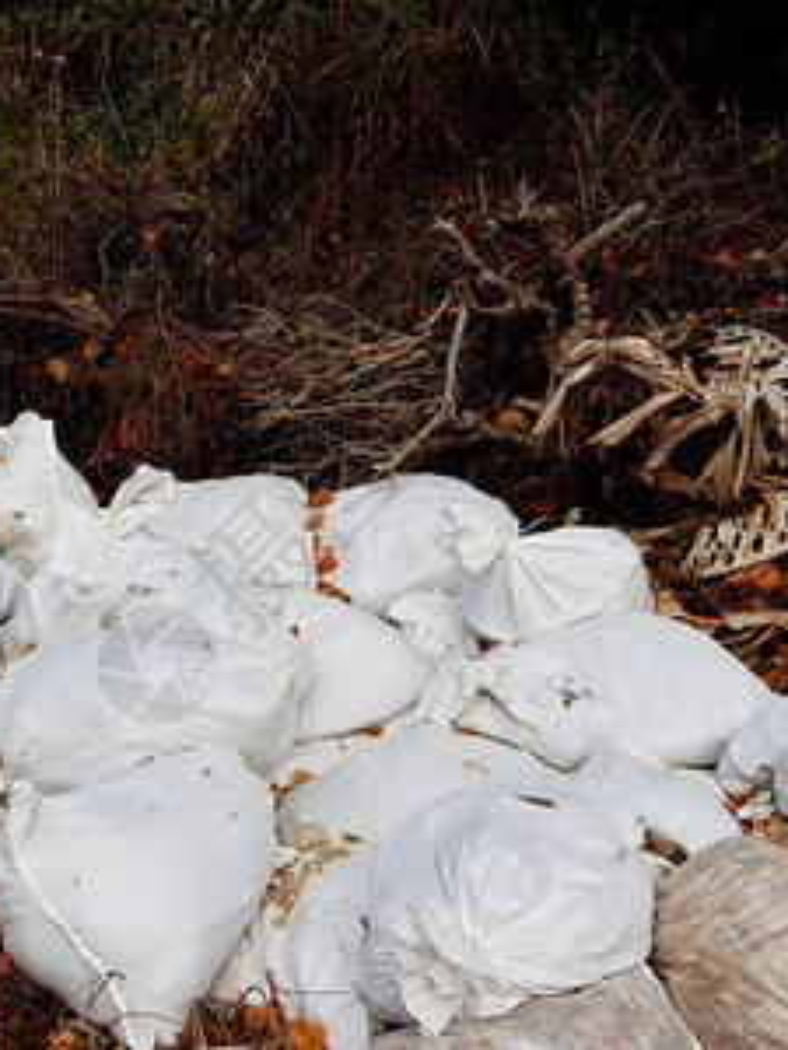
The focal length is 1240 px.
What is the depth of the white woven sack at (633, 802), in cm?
212.5
